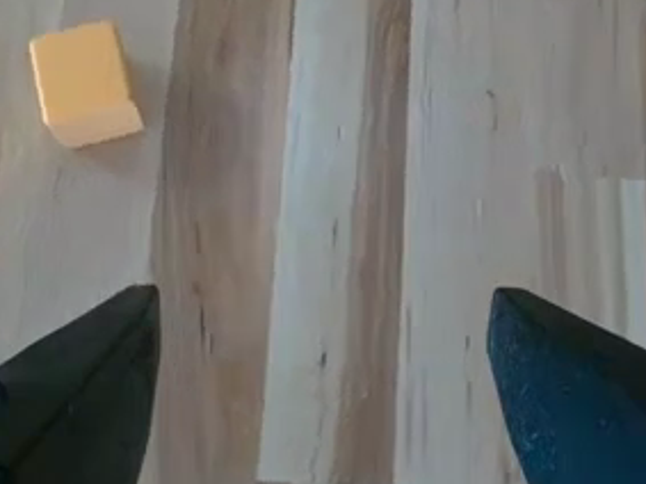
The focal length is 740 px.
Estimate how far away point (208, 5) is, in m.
0.276
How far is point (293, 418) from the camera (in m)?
0.240
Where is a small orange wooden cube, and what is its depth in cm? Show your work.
Pixel: (87, 85)
Edge pixels: (68, 27), (98, 142)
Size in the image = √((98 - 68)² + (142 - 27)²) = 119 px
True size ≈ 3.9 cm
Depth = focal length × true size / size in the image = 740 × 3.9 / 119 = 24.3 cm
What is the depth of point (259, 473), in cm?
23.5
